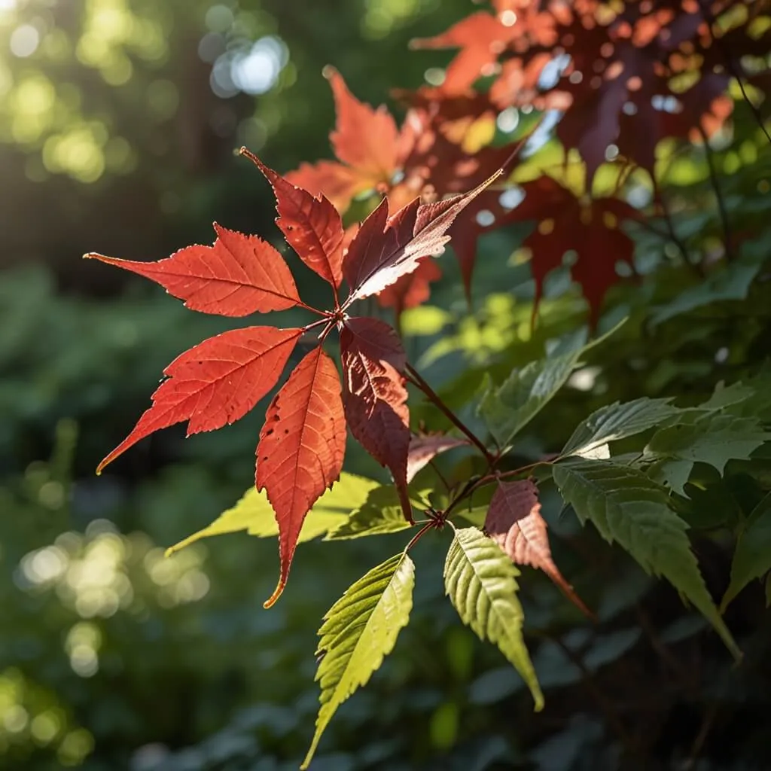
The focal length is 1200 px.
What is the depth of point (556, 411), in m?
0.52
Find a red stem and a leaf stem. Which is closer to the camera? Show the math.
Red stem: pixel (449, 413), depth ~ 37.2 cm
Leaf stem: pixel (718, 194), depth ~ 49.0 cm
Depths: 37.2 < 49.0
Closer: red stem
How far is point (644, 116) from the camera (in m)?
0.46
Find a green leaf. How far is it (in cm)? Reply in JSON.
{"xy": [266, 517], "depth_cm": 40.6}
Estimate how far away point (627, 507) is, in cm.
32.5
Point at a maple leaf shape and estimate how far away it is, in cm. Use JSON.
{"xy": [300, 448], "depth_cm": 34.1}
